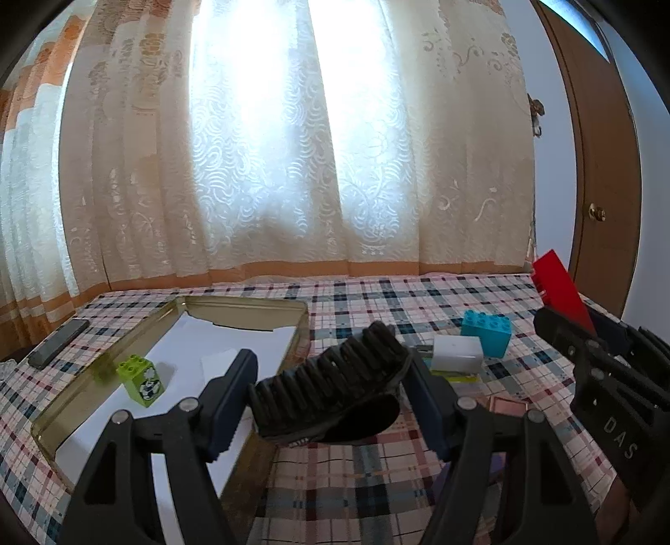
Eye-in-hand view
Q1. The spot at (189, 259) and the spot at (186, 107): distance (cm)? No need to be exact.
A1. About 31cm, straight-line.

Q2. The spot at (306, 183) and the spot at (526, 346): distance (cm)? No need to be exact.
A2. About 43cm, straight-line.

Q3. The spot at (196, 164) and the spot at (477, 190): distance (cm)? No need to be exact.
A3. About 54cm, straight-line.

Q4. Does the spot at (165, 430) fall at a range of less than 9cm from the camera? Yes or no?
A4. Yes

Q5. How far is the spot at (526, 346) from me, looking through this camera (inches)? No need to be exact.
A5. 10in from the camera.

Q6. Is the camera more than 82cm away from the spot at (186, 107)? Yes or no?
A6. No

